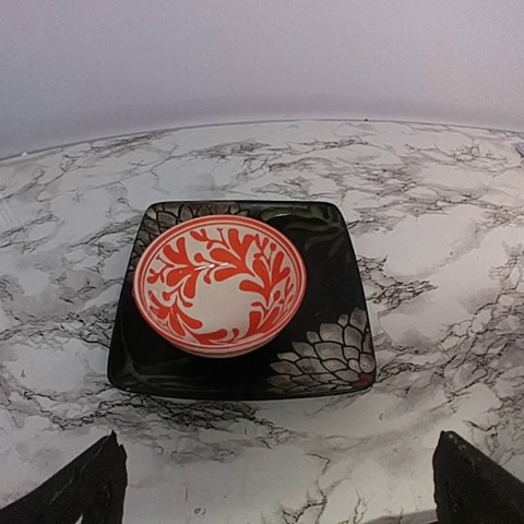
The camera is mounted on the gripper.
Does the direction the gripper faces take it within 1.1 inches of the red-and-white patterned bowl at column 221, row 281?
no
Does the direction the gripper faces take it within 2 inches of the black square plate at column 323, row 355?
no
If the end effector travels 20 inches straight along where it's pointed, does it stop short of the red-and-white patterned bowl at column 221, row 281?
no
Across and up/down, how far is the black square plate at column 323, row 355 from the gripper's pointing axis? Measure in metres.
0.034 metres to the right / 0.083 metres down
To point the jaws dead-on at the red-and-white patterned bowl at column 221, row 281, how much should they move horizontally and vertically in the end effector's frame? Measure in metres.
0.045 metres to the left / 0.042 metres down
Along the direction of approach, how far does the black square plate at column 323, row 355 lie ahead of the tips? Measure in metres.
0.154 metres
